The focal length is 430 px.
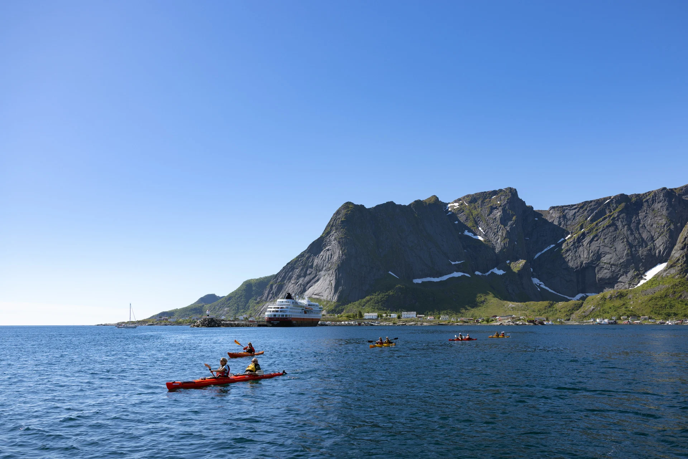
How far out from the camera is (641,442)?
2597 cm

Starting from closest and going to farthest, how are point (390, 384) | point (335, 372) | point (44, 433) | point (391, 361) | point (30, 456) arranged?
point (30, 456) < point (44, 433) < point (390, 384) < point (335, 372) < point (391, 361)

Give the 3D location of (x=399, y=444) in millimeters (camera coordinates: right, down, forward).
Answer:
(3386, 13042, 26047)

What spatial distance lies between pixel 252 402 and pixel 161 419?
27.4 feet

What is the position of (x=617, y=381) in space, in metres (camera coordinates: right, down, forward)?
(30.44, 16.90, 47.69)

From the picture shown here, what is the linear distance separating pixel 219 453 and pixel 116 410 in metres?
16.1

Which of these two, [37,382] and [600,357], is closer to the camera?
[37,382]

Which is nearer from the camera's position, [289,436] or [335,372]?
[289,436]

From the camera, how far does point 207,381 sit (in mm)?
45344

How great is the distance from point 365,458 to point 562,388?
97.5 ft

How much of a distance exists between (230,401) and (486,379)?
28.8 metres

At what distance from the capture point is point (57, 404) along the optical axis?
38.6 m

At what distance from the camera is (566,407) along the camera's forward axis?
35.5 metres

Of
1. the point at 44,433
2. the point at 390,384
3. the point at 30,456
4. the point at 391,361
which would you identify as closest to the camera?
the point at 30,456

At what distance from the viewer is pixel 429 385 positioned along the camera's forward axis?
45906 mm

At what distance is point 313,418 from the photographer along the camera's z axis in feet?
106

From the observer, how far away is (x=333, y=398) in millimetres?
39312

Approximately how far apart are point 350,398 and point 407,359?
34.0 metres

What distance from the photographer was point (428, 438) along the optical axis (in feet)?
89.4

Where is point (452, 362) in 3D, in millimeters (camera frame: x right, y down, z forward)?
(16872, 20624, 66500)

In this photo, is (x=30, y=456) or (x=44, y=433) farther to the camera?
(x=44, y=433)

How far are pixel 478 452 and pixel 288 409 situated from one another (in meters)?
16.5

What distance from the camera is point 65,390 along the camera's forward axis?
45.7m
